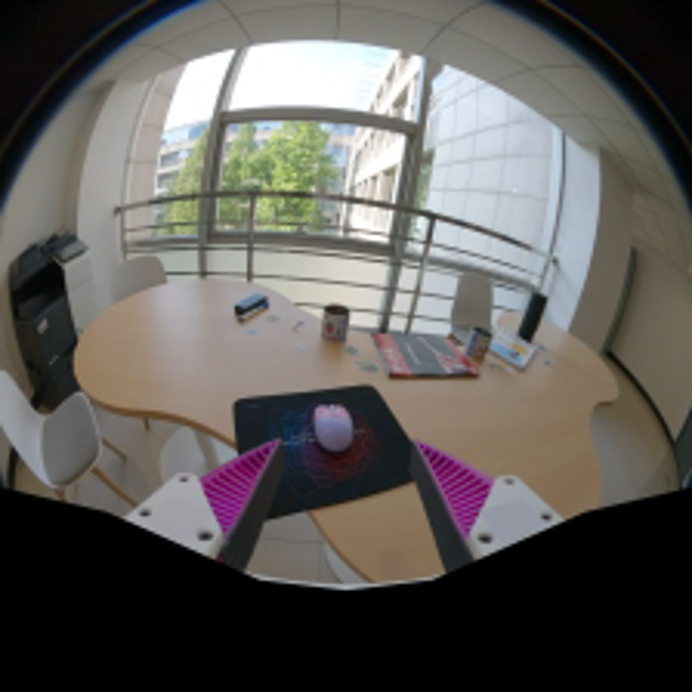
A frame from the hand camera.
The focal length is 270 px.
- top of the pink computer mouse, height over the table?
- Its top is 0.052 m up.
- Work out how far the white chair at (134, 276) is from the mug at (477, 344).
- Best guess: 1.637 m.
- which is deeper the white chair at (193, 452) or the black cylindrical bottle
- The white chair is deeper.
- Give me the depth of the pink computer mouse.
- The pink computer mouse sits about 0.421 m away.
